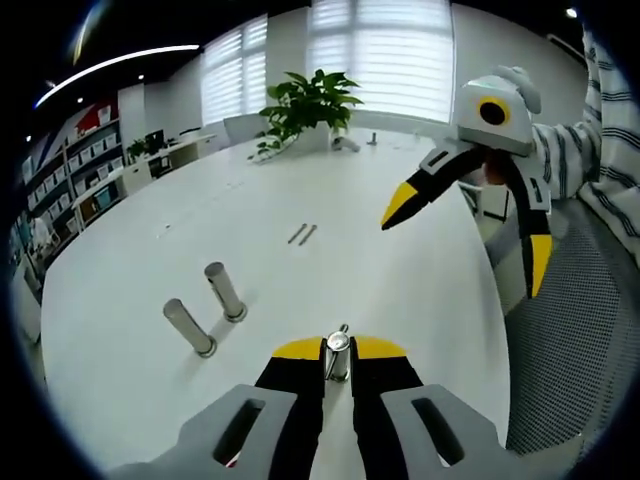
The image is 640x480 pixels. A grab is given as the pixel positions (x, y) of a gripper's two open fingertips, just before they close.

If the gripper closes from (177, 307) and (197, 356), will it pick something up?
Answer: Yes

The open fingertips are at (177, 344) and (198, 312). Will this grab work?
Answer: Yes

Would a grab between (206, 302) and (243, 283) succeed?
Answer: Yes

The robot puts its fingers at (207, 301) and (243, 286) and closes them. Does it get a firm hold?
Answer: Yes

